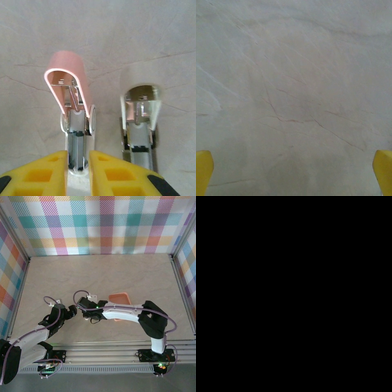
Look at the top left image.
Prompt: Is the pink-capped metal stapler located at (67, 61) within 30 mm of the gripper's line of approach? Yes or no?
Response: no

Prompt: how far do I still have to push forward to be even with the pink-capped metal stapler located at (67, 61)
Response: About 2.5 cm, forward only.

